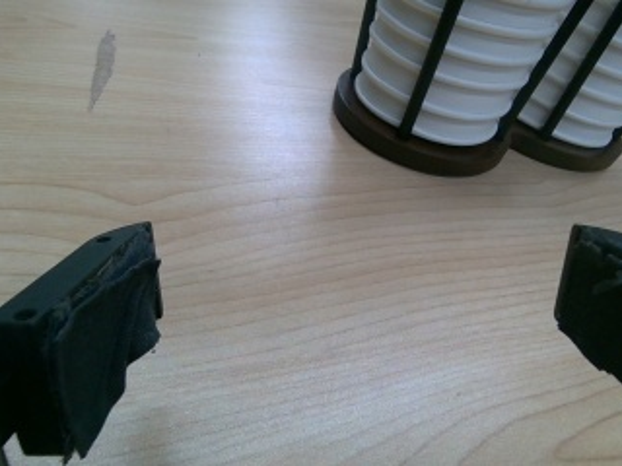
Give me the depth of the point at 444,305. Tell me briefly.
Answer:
In camera coordinates, the point at 444,305 has a depth of 16.1 cm.
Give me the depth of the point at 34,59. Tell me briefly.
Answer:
In camera coordinates, the point at 34,59 has a depth of 22.2 cm.
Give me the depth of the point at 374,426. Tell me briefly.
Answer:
In camera coordinates, the point at 374,426 has a depth of 12.3 cm.
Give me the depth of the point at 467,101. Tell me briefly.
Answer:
In camera coordinates, the point at 467,101 has a depth of 20.2 cm.
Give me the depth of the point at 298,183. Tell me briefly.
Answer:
In camera coordinates, the point at 298,183 has a depth of 19.5 cm.
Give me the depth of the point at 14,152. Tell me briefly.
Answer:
In camera coordinates, the point at 14,152 has a depth of 17.2 cm.
